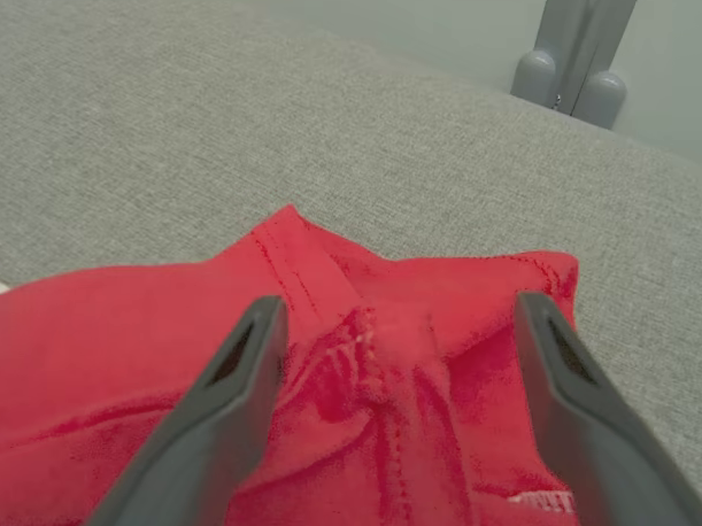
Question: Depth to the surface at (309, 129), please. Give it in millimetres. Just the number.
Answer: 257

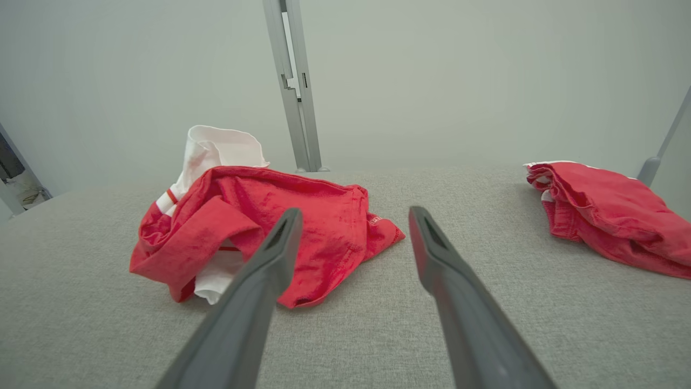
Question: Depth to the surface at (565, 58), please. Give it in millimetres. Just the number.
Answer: 604

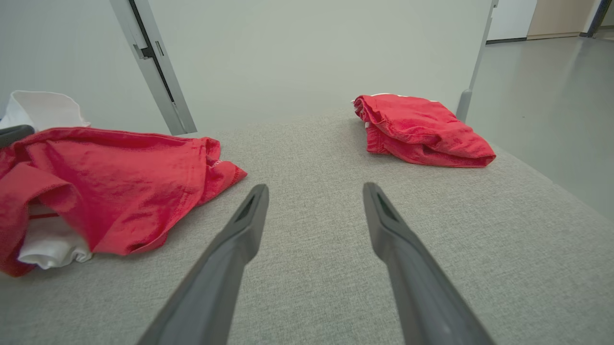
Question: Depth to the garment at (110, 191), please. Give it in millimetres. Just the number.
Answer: 204

